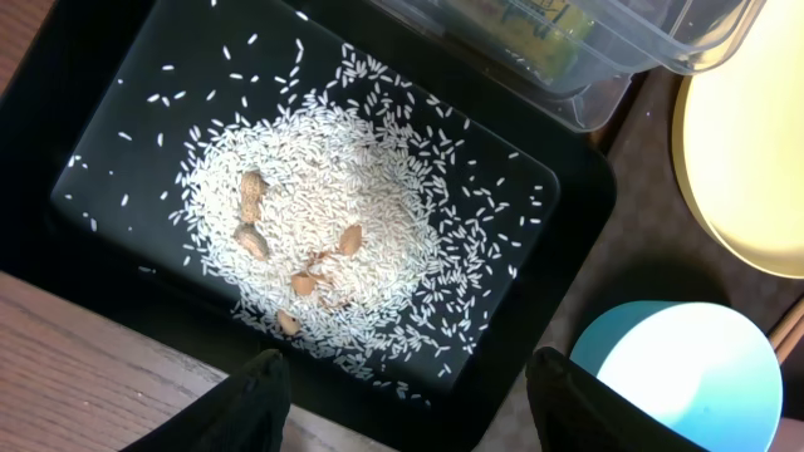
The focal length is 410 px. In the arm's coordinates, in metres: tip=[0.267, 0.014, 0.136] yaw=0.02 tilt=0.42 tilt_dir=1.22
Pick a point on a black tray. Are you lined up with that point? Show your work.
Black tray: pixel (79, 265)
Where the gripper would land: (363, 269)
Error right in the image ≈ -0.147 m
Error up in the image ≈ 0.004 m
Image right, in the arm's axes = (cos(yaw), sin(yaw)) = (cos(0.02), sin(0.02)) = (1.000, 0.020)
Image up, in the arm's axes = (-sin(yaw), cos(yaw)) = (-0.020, 1.000)
Move = error right · image right + error up · image up = -0.147 · (1.000, 0.020) + 0.004 · (-0.020, 1.000) = (-0.147, 0.001) m
New position = tip + move = (0.267, 0.014) + (-0.147, 0.001) = (0.120, 0.015) m
Distance to move = √((-0.147)² + 0.001²) = 0.147 m
Lined up (within 0.02 m)? 0.147 ≥ 0.02, so no
